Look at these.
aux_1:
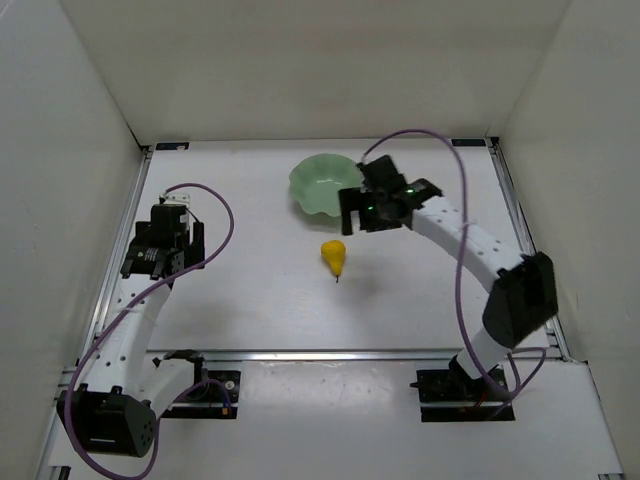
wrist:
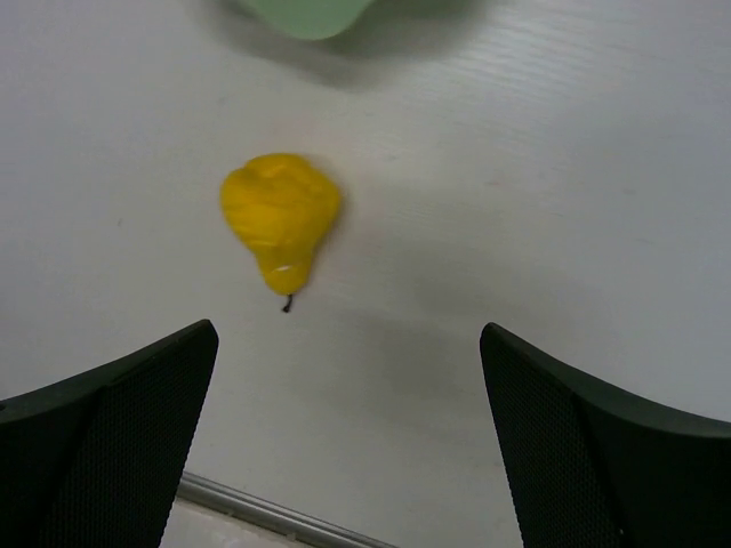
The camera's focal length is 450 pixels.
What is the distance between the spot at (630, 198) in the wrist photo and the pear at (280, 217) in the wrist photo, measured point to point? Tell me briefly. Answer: Best guess: 186 millimeters.
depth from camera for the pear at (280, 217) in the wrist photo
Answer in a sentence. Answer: I'd say 220 millimeters.
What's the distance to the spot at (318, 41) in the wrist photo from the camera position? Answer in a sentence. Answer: It's 239 millimeters away.
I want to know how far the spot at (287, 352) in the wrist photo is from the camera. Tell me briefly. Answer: Roughly 308 millimeters from the viewpoint.
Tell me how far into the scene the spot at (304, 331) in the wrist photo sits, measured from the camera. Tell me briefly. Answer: Estimated at 300 millimeters.
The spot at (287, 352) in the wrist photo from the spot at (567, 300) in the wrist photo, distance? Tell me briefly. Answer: About 182 millimeters apart.
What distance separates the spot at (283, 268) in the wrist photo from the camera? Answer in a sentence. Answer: I'd estimate 248 millimeters.
